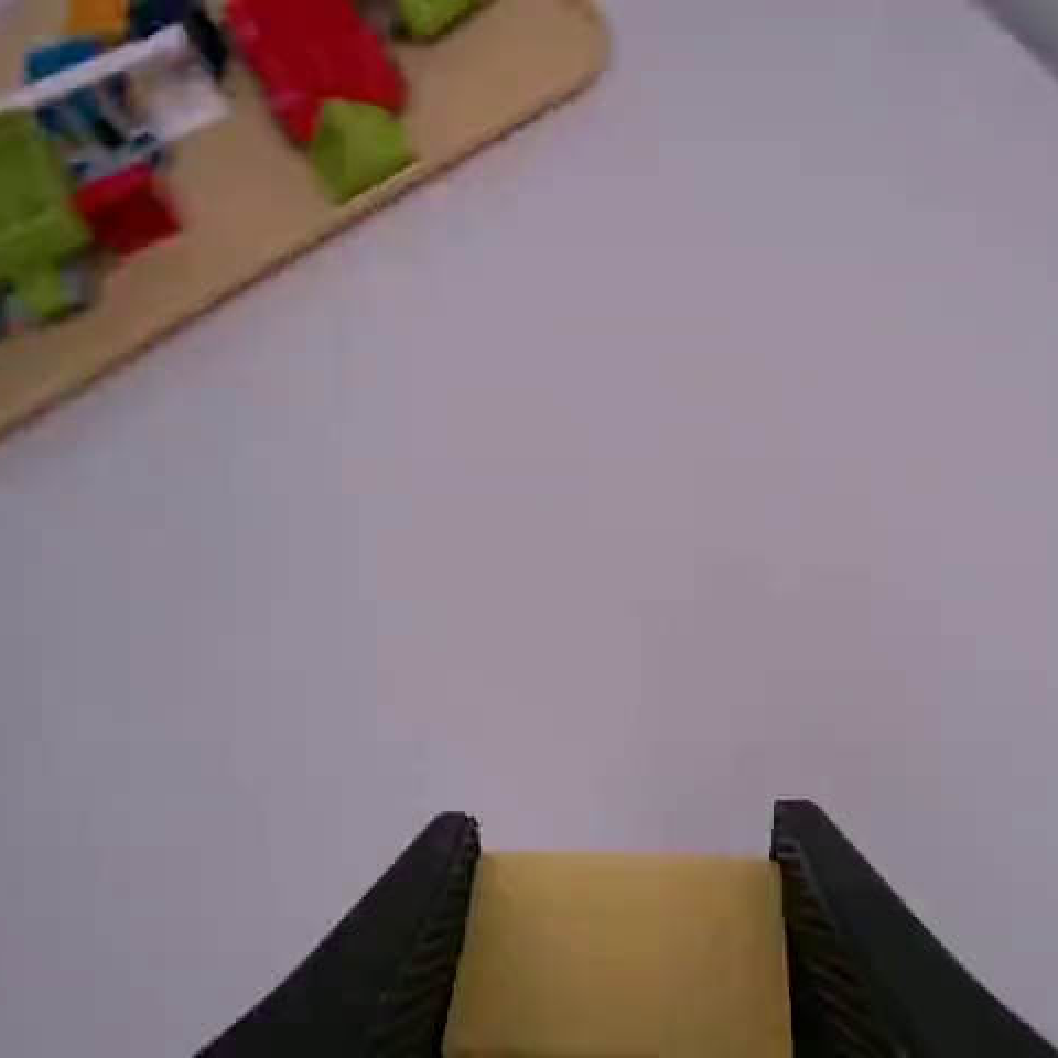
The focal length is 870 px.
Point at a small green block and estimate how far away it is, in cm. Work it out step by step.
Position in the image: (360, 144)
Endpoints: (314, 163), (400, 120)
Apparent size = √((400 − 314)² + (163 − 120)²) = 96 px
Real size ≈ 4.4 cm
Depth = focal length × real size ÷ apparent size = 870 × 4.4 ÷ 96 = 39.9 cm
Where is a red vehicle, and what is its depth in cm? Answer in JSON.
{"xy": [327, 54], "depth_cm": 38.8}
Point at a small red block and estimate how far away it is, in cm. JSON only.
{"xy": [128, 210], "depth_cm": 37.7}
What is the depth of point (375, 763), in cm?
32.0
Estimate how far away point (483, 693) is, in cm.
32.5
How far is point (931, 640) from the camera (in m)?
0.32
